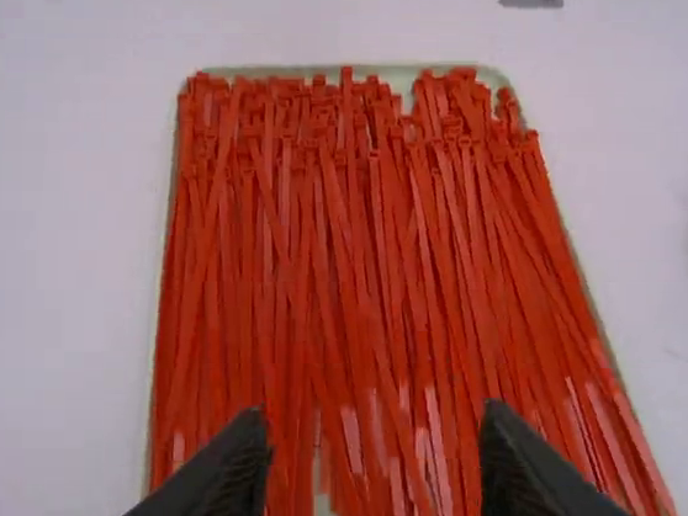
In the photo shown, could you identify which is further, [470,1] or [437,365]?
[470,1]

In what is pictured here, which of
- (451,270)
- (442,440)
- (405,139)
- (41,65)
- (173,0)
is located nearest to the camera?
(442,440)

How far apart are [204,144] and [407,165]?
142mm

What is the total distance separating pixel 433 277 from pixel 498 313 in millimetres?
45

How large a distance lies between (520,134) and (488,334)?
16.5cm

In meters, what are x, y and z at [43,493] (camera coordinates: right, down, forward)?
(-0.143, 0.113, 0.237)

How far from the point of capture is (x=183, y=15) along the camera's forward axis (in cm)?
42.0

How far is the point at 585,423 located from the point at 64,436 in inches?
10.80

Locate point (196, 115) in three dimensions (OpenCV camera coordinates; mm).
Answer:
(-105, -102, 349)

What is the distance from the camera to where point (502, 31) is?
0.436 m

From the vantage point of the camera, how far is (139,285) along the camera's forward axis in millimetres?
292

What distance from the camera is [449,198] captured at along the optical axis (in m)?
0.322

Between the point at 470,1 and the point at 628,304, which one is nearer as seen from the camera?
the point at 628,304

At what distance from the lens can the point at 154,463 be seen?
23.9cm

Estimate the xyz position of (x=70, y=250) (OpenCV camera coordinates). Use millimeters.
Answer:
(-166, -5, 301)

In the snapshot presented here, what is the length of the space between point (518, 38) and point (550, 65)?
0.042 meters

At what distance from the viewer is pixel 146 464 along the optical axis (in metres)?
0.240

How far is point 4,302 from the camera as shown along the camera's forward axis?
11.15 inches

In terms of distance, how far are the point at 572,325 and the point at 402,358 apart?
108mm

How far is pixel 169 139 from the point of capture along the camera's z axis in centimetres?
34.8

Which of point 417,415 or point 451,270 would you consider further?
point 451,270

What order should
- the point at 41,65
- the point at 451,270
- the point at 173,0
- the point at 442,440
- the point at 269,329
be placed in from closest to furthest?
1. the point at 442,440
2. the point at 269,329
3. the point at 451,270
4. the point at 41,65
5. the point at 173,0

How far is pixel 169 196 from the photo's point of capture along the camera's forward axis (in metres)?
0.316
